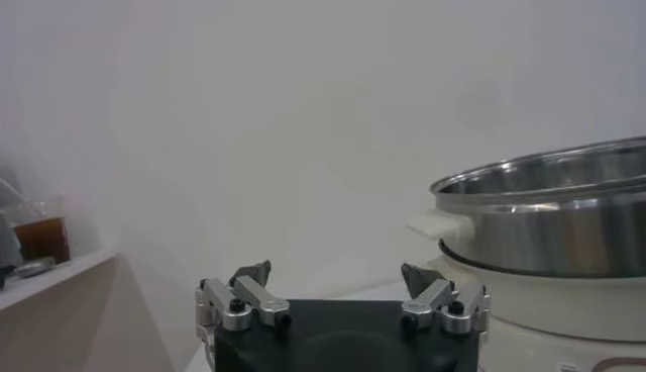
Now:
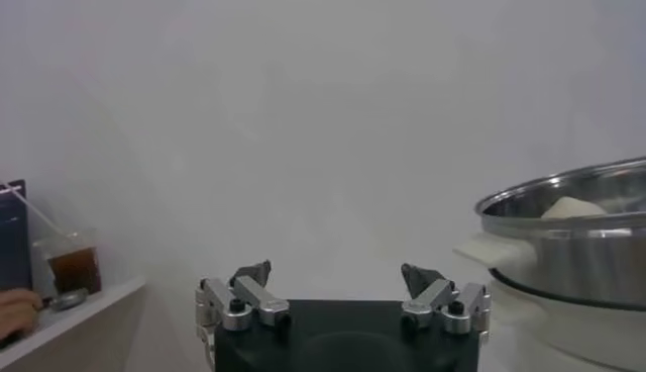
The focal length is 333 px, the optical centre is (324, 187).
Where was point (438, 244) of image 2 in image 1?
[403, 224]
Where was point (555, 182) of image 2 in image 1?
[506, 167]
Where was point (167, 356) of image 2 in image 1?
[136, 326]
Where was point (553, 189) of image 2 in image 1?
[505, 174]
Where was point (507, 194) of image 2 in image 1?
[462, 177]
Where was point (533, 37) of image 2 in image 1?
[503, 29]
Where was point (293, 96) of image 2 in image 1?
[268, 74]
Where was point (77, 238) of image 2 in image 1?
[44, 206]
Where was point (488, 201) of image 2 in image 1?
[444, 182]
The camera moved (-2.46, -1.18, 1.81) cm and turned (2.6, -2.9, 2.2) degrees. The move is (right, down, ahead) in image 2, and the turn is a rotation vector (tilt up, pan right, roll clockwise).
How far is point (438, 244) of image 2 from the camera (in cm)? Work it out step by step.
In image 1: (403, 224)
Lens distortion: small
With the camera's turn undone = (403, 224) rotated by (-2.6, 2.9, -2.2) degrees = (423, 237)
Parallax in x = 423 − 438 = -15 px
Pixels from centre = 423 − 324 = 99 px
Depth = (focal length × move right − pixels from centre × move ahead) / parallax = (333 × (-2.46) − 99 × 1.81) / (-15) = (-819.18 − 179.19) / (-15) = -998.37 / (-15) = 66.6 cm
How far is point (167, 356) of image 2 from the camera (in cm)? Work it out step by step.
In image 1: (136, 326)
Lens distortion: small
With the camera's turn undone = (136, 326) rotated by (-2.6, 2.9, -2.2) degrees = (160, 347)
Parallax in y = 347 − 356 = -9 px, too small to triangulate
Depth by eye ≈ 71.2 cm
